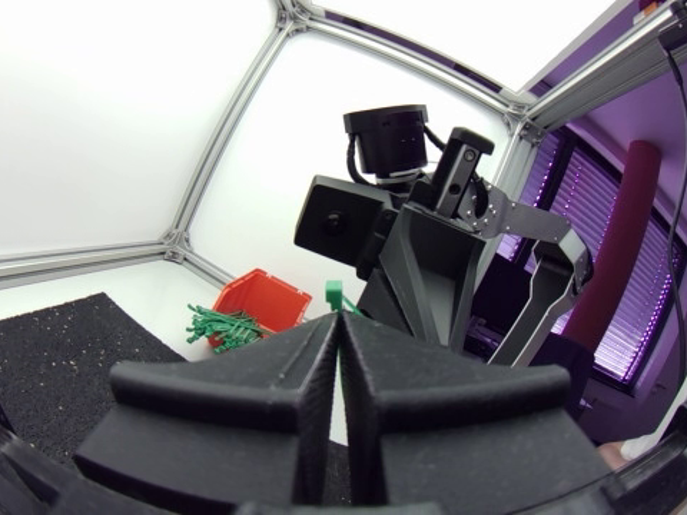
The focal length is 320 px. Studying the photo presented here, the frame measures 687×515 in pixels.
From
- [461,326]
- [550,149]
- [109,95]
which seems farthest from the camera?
[550,149]

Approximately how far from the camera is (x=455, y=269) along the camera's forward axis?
0.16 metres

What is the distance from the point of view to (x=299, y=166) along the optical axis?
2.615ft

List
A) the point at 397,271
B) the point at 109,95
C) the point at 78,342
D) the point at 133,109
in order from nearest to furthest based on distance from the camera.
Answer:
the point at 397,271 < the point at 78,342 < the point at 109,95 < the point at 133,109

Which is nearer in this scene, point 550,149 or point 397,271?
point 397,271

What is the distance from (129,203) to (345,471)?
0.67 meters

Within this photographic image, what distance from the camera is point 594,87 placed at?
41.0cm

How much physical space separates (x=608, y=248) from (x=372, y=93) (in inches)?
90.37

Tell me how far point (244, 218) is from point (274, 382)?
825 mm

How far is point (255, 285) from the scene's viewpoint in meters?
0.70

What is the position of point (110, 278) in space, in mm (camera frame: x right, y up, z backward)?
(-472, -52, -538)

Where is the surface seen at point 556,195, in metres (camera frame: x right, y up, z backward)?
(1.768, 0.482, -2.244)

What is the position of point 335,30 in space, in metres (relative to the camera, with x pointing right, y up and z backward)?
(-0.019, 0.607, -0.719)

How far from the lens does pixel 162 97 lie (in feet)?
1.74

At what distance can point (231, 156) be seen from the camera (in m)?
0.81

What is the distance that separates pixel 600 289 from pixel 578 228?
764mm

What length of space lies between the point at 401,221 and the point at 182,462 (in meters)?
0.14

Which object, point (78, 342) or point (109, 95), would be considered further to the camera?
point (109, 95)

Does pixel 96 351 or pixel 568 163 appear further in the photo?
pixel 568 163

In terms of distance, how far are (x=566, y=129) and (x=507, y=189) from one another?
7.536 feet

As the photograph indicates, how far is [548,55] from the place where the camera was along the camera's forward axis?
457mm

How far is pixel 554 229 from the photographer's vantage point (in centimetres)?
33.7

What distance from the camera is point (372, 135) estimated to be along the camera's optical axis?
0.23 m
